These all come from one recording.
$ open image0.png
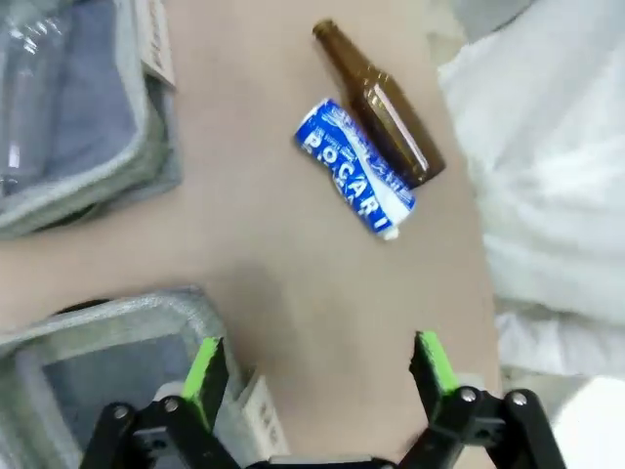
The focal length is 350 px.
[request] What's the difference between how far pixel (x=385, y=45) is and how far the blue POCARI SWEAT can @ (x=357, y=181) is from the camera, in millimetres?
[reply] 57 mm
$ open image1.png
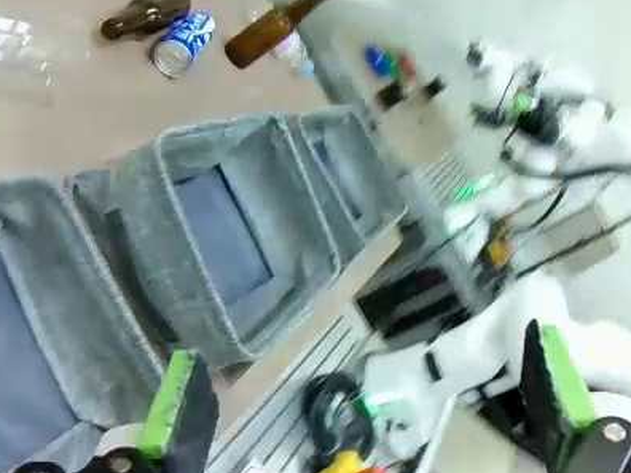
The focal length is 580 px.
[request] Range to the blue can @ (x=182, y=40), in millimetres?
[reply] 713 mm
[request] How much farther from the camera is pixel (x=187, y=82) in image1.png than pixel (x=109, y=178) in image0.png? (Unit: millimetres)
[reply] 544 mm
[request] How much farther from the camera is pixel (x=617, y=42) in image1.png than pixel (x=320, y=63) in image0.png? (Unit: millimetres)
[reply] 2902 mm
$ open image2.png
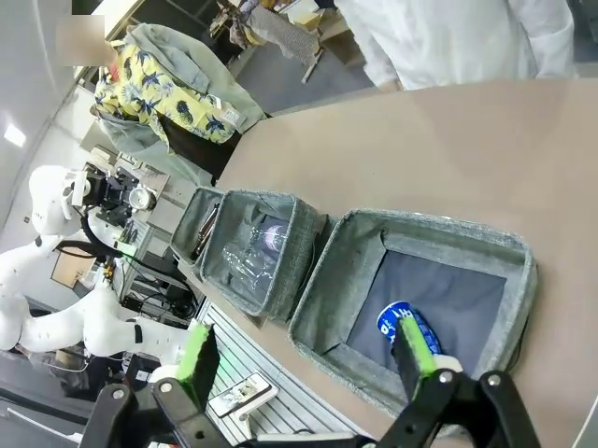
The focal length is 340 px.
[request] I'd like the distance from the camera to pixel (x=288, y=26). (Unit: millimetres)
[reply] 2311 mm
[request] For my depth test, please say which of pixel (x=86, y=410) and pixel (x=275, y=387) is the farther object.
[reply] Pixel (x=86, y=410)
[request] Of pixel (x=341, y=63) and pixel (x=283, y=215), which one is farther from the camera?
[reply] Pixel (x=341, y=63)
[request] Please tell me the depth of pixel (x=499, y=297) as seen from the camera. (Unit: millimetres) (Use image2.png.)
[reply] 346 mm
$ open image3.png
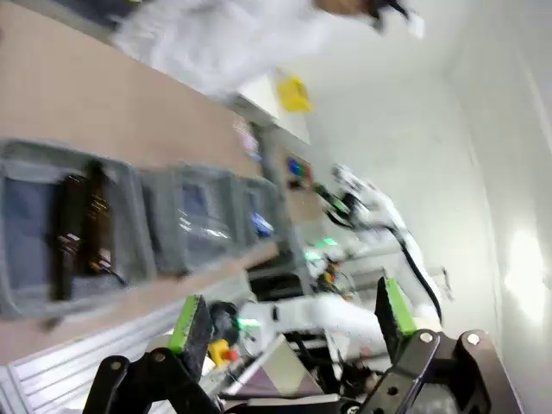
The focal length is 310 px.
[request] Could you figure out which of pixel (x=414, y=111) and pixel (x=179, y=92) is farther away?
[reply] Pixel (x=414, y=111)
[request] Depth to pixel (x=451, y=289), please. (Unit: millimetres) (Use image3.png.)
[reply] 3521 mm
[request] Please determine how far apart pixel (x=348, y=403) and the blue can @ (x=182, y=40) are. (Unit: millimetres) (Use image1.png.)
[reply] 653 mm
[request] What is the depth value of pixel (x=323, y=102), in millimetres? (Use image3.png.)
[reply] 4003 mm
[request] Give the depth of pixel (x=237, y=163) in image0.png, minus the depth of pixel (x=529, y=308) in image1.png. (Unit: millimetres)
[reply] -619 mm
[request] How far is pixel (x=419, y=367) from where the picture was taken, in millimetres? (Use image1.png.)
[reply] 1026 mm
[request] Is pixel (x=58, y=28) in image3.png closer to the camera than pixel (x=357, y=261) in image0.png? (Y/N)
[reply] N
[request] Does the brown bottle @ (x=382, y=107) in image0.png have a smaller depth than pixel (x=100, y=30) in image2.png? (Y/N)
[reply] Y
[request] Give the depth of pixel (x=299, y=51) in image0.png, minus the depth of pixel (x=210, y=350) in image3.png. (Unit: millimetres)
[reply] -561 mm
